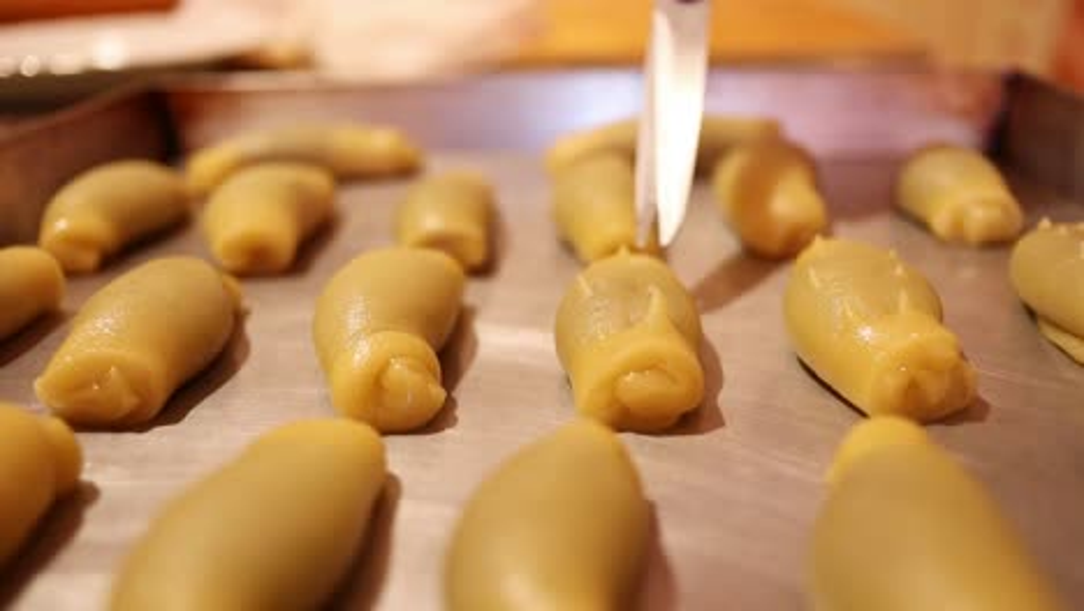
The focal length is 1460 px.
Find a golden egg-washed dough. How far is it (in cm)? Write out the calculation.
Pixel: (309, 149)
Opposite edges: (188, 160), (415, 146)
Apparent span = sqrt((415 - 188)^2 + (160 - 146)^2) = 227 px
Real span: about 8.5 cm
Depth = focal length * real span / apparent span = 1460 * 8.5 / 227 = 54.7 cm
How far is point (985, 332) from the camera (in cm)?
42.8
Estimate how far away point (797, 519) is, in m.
0.361
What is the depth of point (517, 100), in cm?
57.4
